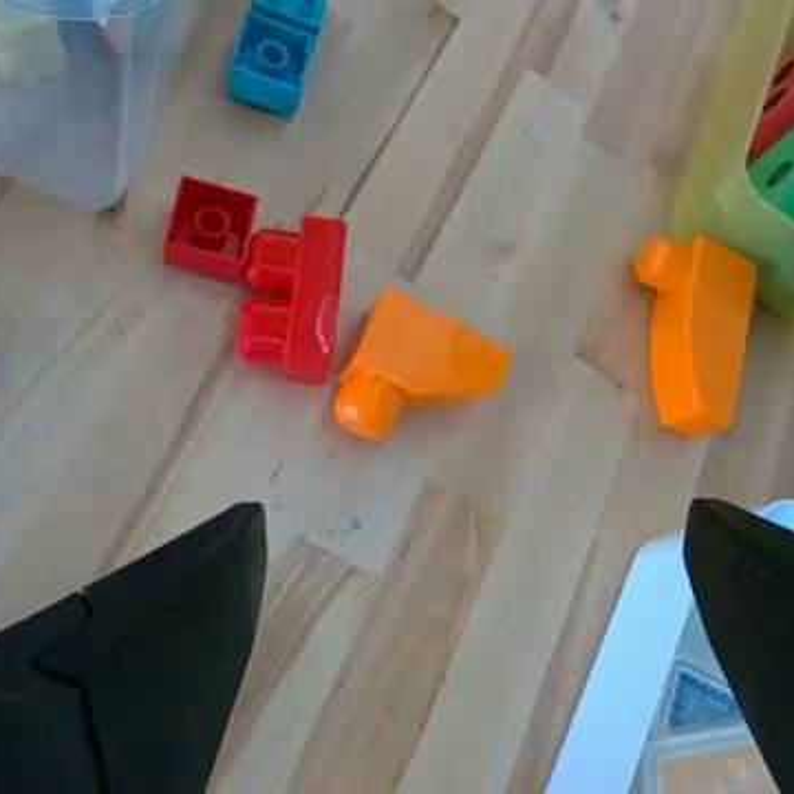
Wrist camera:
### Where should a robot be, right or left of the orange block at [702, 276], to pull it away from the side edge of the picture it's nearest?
left

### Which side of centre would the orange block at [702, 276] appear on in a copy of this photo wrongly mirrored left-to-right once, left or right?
left

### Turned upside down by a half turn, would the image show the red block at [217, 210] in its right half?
yes

